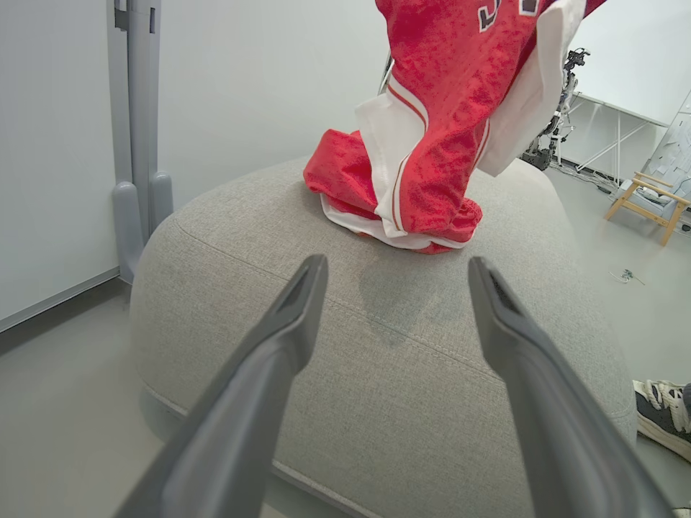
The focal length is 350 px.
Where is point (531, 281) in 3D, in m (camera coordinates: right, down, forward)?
(0.210, 0.026, 0.375)

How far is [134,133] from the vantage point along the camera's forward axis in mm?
587

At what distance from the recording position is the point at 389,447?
0.32m

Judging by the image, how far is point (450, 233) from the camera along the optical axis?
0.36 meters

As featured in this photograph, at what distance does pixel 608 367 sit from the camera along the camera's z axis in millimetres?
307

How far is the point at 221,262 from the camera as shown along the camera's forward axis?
35.3cm

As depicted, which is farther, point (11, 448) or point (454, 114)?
point (11, 448)

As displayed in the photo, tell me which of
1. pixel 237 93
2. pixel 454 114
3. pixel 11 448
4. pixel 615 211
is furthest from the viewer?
pixel 615 211

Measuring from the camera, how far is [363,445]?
0.33m

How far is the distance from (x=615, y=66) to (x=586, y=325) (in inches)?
140.32

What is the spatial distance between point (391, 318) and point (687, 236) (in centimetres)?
318.1

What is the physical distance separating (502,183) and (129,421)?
75.3 cm

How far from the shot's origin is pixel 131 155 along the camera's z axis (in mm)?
602

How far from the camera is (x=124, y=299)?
27.50 inches

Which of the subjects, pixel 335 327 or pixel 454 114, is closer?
pixel 454 114

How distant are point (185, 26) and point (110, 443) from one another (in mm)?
621

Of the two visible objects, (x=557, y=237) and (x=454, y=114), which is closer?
(x=454, y=114)

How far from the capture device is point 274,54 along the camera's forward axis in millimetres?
773

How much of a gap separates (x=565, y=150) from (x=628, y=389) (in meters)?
3.59

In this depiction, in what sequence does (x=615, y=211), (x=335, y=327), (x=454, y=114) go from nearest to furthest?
(x=454, y=114)
(x=335, y=327)
(x=615, y=211)

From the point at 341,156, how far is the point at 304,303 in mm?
288

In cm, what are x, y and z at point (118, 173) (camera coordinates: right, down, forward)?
(-35.7, -13.7, 58.6)

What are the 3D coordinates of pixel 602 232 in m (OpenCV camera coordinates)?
(1.502, -0.156, 1.875)
